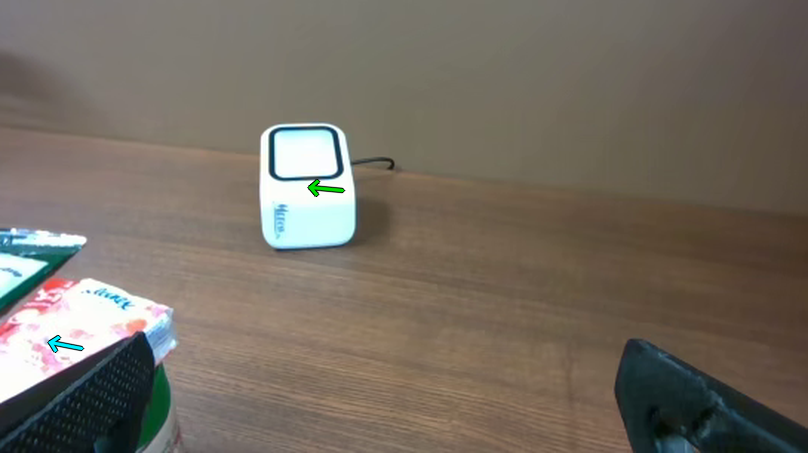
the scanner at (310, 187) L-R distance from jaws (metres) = left 0.07
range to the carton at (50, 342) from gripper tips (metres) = 0.17
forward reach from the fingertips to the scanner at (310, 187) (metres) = 0.34
